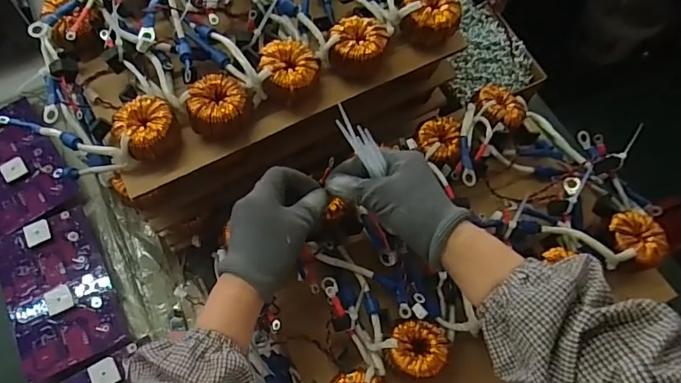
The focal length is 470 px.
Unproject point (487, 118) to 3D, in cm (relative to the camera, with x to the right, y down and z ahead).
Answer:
(16.3, -8.1, 56.5)

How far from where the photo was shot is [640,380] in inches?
11.48

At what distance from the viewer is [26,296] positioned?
1.791ft

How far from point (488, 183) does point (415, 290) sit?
163mm

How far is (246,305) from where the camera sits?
38.7 cm

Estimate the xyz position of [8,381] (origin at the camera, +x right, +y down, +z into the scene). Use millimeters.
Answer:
(-405, 232, 523)

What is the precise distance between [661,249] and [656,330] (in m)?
0.245

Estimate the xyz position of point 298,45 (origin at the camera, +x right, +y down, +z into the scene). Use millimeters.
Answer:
(-45, -147, 485)

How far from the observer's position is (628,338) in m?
0.317

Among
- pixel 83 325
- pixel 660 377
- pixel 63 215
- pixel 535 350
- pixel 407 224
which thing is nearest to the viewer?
pixel 660 377

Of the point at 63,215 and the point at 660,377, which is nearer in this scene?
the point at 660,377

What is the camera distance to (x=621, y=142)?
1592 millimetres

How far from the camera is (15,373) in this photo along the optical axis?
0.524 m

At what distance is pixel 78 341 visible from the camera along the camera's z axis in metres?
0.533

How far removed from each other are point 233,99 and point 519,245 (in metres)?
0.343

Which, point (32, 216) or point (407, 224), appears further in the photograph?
point (32, 216)

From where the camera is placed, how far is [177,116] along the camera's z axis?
0.470 m

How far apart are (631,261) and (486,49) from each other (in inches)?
13.83

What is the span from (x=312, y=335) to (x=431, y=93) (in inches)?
13.33

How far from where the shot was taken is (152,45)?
0.474m

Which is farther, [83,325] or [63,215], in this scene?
[63,215]

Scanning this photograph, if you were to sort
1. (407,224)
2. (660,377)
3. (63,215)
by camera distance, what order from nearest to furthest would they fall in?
(660,377)
(407,224)
(63,215)

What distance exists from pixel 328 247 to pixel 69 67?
12.97 inches
